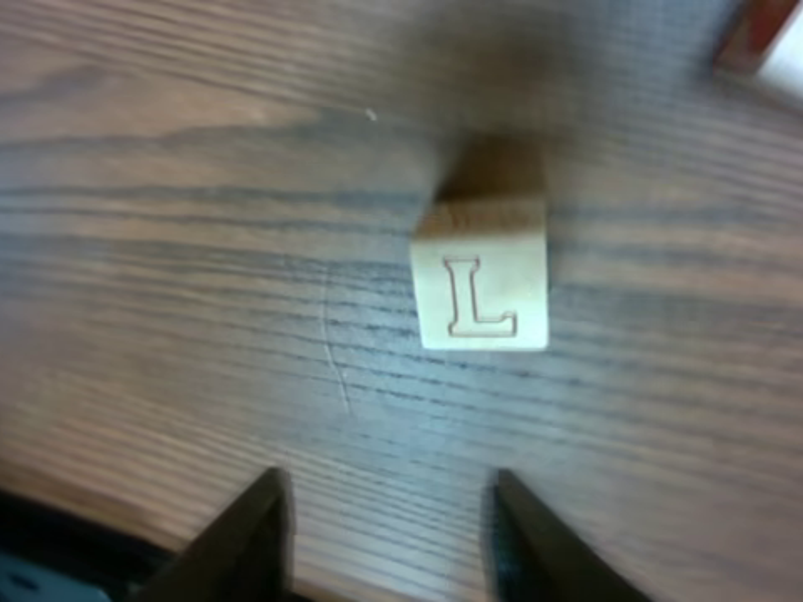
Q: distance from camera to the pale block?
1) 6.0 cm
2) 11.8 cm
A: 2) 11.8 cm
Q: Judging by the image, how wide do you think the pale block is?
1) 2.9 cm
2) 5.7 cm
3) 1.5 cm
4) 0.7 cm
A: 1) 2.9 cm
